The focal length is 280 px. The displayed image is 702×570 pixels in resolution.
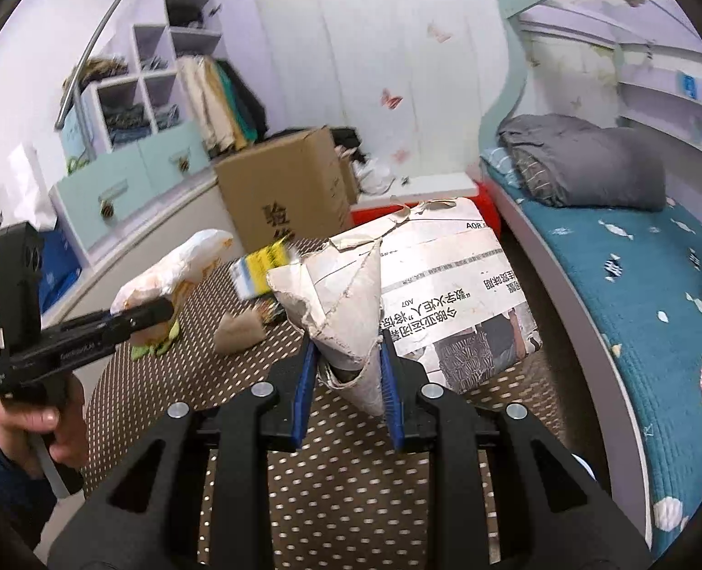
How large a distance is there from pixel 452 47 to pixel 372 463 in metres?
1.77

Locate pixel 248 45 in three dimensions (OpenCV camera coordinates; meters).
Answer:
(-0.598, -1.381, 1.106)

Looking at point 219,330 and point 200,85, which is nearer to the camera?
point 219,330

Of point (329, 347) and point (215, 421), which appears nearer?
point (215, 421)

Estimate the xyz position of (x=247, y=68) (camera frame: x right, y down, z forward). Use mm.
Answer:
(-611, -1255, 1196)

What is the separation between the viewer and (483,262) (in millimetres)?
149

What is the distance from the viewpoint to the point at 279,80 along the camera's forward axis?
1.30 metres

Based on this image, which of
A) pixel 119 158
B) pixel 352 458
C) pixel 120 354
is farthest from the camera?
pixel 119 158

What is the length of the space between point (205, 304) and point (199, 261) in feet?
0.77

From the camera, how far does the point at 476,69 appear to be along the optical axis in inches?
43.77

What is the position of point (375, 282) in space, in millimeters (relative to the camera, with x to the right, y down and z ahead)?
(12, -1, 132)

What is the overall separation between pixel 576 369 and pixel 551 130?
1.12 metres

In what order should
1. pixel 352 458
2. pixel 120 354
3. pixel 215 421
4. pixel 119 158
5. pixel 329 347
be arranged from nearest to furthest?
pixel 215 421, pixel 329 347, pixel 352 458, pixel 120 354, pixel 119 158

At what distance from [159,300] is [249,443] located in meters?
0.17

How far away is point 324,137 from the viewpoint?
106.9 cm

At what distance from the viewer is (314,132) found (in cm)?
96.8

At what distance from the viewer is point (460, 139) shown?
55.47 inches

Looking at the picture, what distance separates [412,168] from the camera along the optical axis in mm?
1578

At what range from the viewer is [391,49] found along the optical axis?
1.14 meters

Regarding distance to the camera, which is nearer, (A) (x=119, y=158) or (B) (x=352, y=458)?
(B) (x=352, y=458)

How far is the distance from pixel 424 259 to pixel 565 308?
82.6cm

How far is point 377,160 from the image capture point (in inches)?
57.32

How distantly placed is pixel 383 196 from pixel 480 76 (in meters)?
0.95
